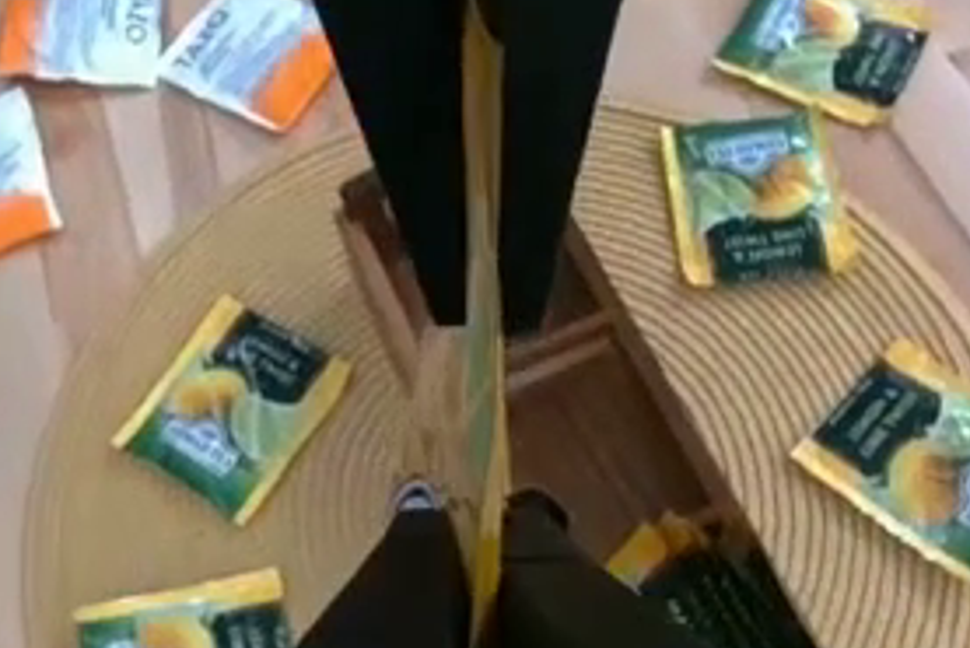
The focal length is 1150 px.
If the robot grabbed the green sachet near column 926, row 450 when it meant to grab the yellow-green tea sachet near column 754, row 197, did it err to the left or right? right
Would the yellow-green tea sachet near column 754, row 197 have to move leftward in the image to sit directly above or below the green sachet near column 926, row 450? no
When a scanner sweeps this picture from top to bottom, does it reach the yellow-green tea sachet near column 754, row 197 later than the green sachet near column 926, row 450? no
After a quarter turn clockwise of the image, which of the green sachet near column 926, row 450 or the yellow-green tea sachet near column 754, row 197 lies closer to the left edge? the green sachet
